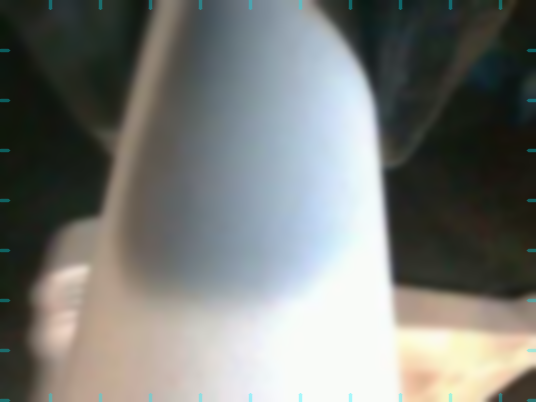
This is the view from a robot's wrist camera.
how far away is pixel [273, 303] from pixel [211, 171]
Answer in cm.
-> 1.9cm.
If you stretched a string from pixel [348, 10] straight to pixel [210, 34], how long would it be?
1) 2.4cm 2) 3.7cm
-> 1
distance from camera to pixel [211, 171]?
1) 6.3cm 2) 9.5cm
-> 1
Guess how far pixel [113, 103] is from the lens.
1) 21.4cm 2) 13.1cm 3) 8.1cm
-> 3
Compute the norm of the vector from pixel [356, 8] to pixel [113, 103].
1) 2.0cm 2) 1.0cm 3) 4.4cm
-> 3
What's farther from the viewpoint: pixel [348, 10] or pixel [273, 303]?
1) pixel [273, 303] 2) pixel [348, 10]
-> 2
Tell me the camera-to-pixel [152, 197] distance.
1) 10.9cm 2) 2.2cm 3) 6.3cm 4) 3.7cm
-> 3
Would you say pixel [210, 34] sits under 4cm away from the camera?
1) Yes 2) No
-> 2
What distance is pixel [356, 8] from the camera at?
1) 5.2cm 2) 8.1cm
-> 2
